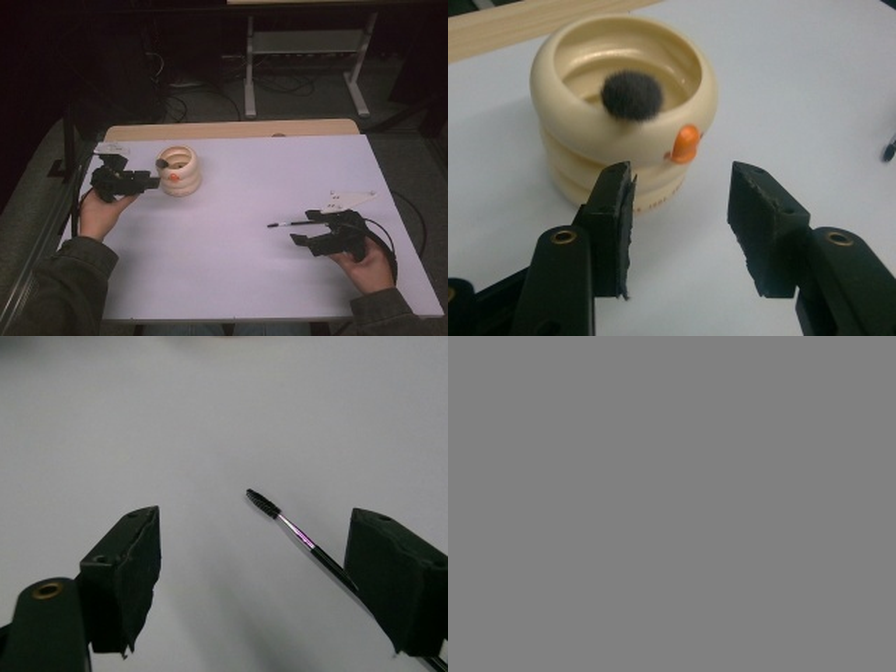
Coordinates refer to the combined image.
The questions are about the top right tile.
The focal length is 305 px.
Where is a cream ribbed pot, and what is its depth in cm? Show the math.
Position in the image: (569, 126)
Opposite edges: (534, 104), (711, 120)
Size in pixels = sqrt((711 - 534)^2 + (120 - 104)^2) = 178 px
True size ≈ 9.0 cm
Depth = focal length * true size / size in pixels = 305 * 9.0 / 178 = 15.4 cm
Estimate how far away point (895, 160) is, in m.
0.30
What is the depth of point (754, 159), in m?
0.27
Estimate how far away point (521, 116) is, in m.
0.25
